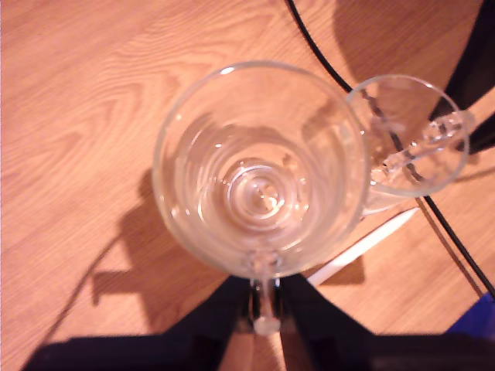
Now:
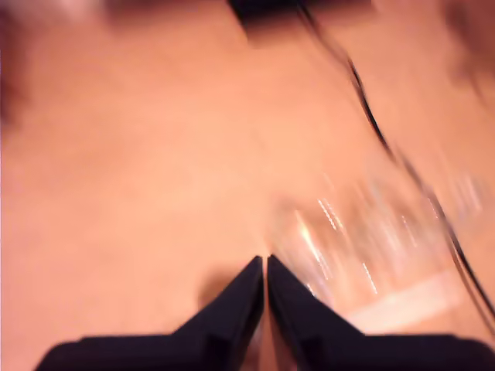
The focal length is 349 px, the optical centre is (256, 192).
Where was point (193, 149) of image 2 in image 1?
[91, 114]
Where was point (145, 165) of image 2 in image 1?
[30, 145]
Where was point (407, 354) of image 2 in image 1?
on the gripper
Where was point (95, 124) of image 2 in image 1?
out of view
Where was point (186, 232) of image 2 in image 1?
[105, 224]
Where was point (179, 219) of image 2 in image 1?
[92, 209]
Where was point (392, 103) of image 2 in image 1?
[327, 17]
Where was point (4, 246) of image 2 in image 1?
out of view
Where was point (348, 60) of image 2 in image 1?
out of view
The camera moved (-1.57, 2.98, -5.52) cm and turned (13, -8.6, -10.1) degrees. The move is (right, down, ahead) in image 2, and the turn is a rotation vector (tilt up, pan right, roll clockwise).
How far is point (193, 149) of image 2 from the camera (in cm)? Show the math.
In image 1: (91, 114)
Lens distortion: small
With the camera's turn undone = (91, 114) rotated by (-13, 8.6, 10.1) degrees = (163, 175)
Shift in x = 163 - 193 = -30 px
Pixels from centre = 163 - 256 = -93 px
Depth = (focal length * move right - pixels from centre * move ahead) / shift = (349 * (-1.57) - (-93) * (-5.52)) / (-30) = (-547.93 - 513.36) / (-30) = -1061.29 / (-30) = 35.4 cm
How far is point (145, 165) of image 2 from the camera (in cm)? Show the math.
In image 1: (30, 145)
Lens distortion: small
With the camera's turn undone = (30, 145) rotated by (-13, 8.6, 10.1) degrees = (105, 194)
Shift in x = 105 - 145 = -40 px
Pixels from centre = 105 - 256 = -151 px
Depth = (focal length * move right - pixels from centre * move ahead) / shift = (349 * (-1.57) - (-151) * (-5.52)) / (-40) = (-547.93 - 833.52) / (-40) = -1381.45 / (-40) = 34.5 cm
